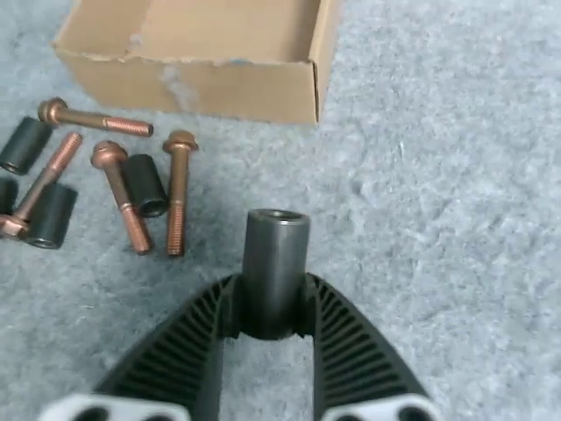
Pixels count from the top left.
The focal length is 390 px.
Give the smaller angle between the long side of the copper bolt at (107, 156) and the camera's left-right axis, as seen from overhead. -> roughly 68 deg
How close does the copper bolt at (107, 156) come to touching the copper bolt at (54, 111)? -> roughly 14 millimetres
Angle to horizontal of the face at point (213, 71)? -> roughly 90 deg
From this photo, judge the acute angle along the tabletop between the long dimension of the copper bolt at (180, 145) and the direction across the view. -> roughly 88 deg
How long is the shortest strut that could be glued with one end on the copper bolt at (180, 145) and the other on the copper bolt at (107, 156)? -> roughly 9 millimetres
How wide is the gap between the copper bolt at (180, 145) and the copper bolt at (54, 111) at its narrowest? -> roughly 19 millimetres
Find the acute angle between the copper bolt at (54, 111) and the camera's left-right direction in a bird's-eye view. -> roughly 14 deg
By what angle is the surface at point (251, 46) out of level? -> roughly 0 deg
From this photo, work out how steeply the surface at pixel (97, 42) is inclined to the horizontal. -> roughly 89 deg
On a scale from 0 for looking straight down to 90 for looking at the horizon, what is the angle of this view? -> roughly 26 deg
